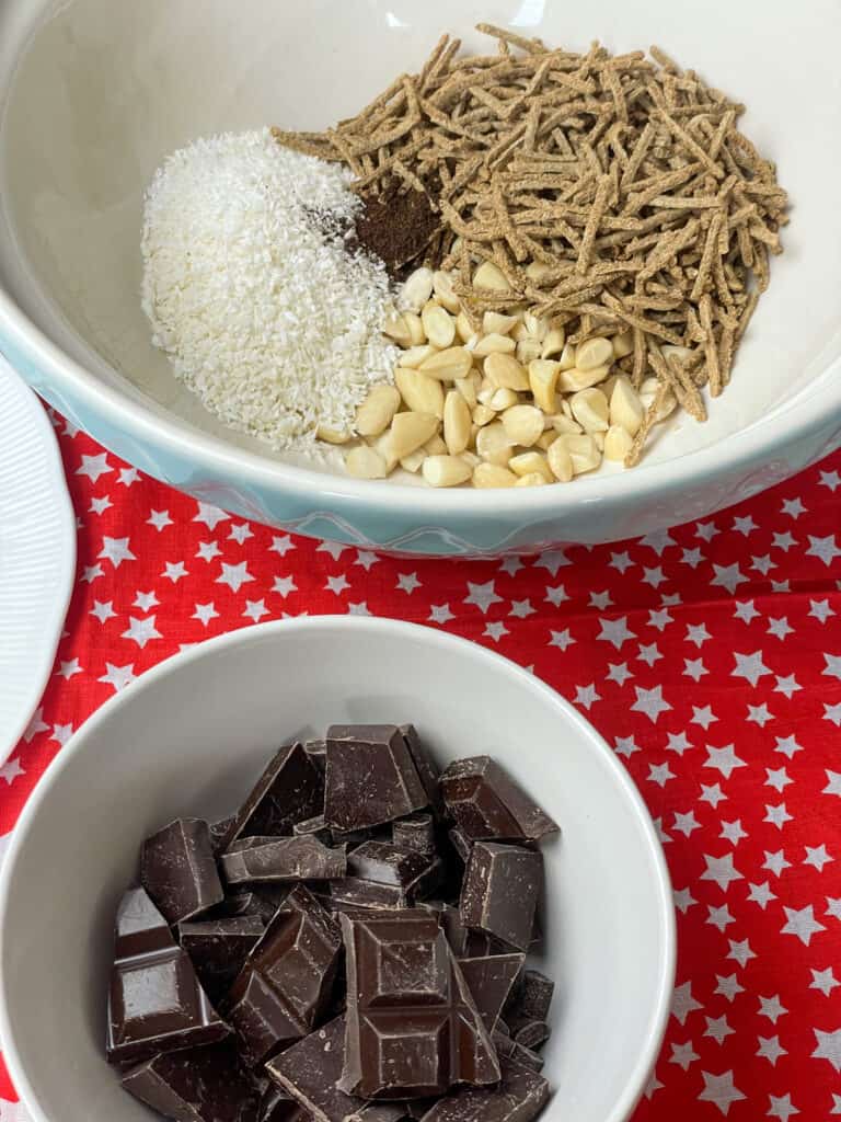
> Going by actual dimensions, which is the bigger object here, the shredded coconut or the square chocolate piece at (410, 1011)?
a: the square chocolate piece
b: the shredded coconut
b
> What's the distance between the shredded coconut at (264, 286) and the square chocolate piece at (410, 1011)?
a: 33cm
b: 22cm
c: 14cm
b
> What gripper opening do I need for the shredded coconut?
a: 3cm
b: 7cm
b
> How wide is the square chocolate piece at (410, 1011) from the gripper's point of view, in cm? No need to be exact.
3cm
